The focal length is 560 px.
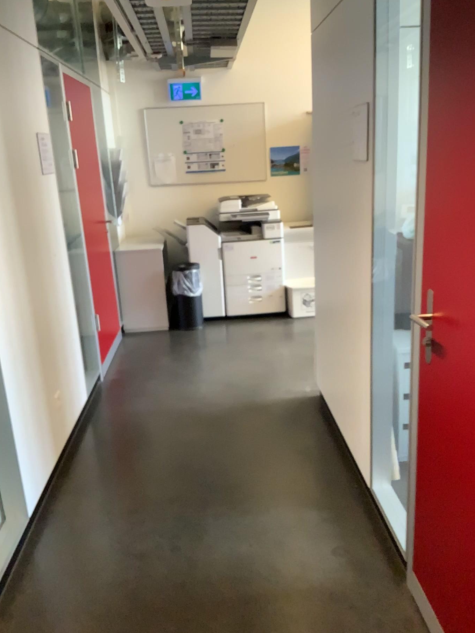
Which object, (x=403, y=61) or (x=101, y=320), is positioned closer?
(x=403, y=61)

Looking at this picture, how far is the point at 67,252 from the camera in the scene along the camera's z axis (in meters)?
3.29

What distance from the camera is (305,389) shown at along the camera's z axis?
378 centimetres

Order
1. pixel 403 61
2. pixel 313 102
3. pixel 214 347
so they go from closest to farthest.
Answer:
pixel 403 61 → pixel 313 102 → pixel 214 347

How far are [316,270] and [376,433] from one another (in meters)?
1.01

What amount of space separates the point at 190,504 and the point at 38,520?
682 millimetres

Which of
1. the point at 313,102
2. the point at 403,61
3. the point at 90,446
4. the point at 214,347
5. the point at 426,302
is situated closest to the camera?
the point at 426,302

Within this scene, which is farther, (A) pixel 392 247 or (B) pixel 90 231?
(B) pixel 90 231

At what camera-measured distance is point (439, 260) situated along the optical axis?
1.50m

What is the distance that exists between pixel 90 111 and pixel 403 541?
3780 millimetres

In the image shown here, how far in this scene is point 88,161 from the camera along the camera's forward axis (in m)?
4.17

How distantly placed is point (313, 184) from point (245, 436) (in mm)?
1429

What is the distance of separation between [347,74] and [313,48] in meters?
0.25

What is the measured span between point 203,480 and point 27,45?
2326 millimetres

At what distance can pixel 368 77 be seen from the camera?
2.19 m

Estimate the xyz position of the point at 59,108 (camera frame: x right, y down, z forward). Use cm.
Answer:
(-104, -122, 328)

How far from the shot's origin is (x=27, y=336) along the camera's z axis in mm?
2529

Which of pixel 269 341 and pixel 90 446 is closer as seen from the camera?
pixel 90 446

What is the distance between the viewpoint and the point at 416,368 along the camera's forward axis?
179 centimetres

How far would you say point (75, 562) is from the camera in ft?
7.48

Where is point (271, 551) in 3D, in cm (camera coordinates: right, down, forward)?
(14, 94, 227)

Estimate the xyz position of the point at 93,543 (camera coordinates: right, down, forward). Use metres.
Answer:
(-0.60, 0.95, 2.38)

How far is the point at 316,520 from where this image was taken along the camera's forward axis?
8.00 feet
